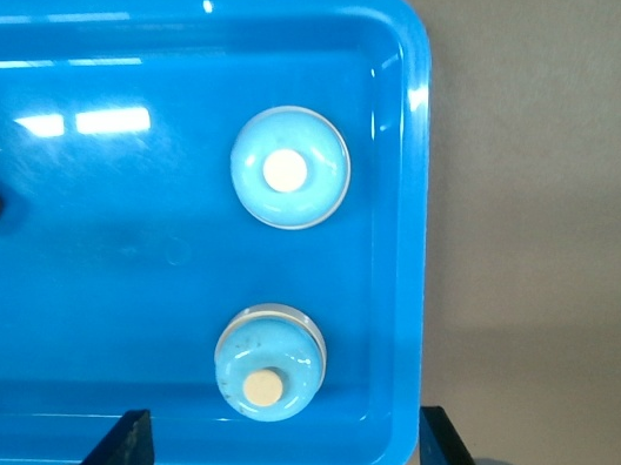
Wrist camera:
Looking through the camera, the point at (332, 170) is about 22.1 cm away.
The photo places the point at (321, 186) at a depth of 22.0 cm.
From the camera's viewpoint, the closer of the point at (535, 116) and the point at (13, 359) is the point at (535, 116).
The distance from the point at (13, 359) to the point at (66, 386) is 3.7 cm.
